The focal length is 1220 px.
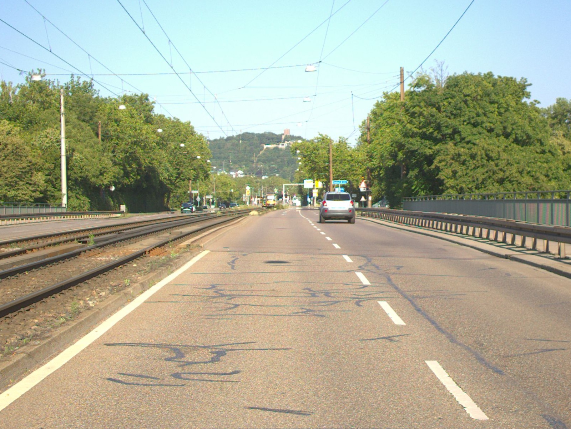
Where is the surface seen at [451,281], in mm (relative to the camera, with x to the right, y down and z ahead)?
(2825, 1121, 20737)

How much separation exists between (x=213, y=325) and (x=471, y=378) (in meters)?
4.64

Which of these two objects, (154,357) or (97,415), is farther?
(154,357)

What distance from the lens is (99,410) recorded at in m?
8.75

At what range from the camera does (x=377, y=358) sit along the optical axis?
1159 centimetres

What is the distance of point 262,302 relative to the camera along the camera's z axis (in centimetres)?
1696

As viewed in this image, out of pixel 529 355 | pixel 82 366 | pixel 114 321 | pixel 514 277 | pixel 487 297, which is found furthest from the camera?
pixel 514 277

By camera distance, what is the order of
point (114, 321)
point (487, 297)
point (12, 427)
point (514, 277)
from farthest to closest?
point (514, 277), point (487, 297), point (114, 321), point (12, 427)

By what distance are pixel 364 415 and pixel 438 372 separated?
2228 millimetres

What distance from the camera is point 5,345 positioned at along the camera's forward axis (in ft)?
37.4

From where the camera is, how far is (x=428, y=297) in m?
17.8

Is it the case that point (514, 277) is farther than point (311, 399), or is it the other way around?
point (514, 277)

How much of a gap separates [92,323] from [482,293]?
7.23m

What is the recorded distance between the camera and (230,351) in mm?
11988

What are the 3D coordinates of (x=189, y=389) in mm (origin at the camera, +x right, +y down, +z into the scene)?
(-754, 1367, 9626)

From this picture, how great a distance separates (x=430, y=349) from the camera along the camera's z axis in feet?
39.6

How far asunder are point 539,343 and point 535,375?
88.0 inches

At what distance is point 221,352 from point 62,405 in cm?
326

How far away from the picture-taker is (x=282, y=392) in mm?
9519

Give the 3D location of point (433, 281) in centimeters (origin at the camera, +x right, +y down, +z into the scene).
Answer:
(250, 112, 2065)

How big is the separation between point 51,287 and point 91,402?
9944 mm

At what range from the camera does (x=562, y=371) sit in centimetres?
1068

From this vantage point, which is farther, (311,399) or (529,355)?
(529,355)
